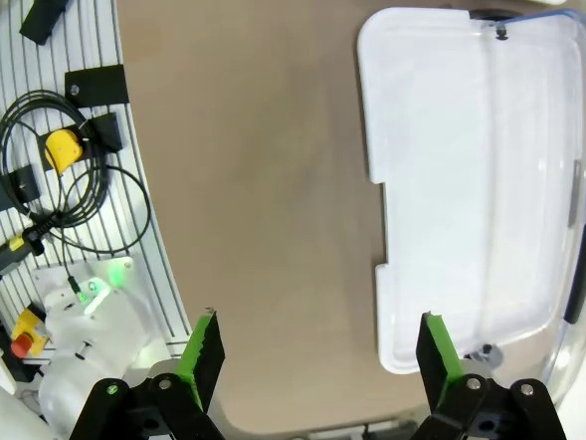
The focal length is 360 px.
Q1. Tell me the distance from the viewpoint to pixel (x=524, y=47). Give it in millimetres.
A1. 331 millimetres.

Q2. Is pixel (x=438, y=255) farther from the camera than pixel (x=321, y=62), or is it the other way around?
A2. Pixel (x=438, y=255).

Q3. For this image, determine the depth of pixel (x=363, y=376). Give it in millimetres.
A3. 501 millimetres.

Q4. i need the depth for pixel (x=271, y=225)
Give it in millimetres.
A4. 407 millimetres.

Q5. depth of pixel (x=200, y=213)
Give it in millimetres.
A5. 397 millimetres.

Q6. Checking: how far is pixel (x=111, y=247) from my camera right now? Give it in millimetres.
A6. 559 millimetres.

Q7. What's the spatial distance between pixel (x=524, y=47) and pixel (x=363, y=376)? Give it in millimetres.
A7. 502 millimetres.

